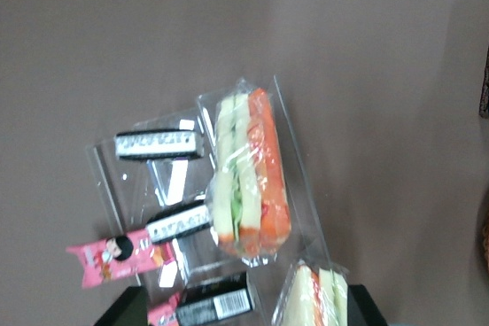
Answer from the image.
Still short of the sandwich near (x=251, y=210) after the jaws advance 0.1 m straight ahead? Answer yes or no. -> No.
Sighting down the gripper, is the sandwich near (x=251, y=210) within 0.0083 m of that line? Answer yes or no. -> No.
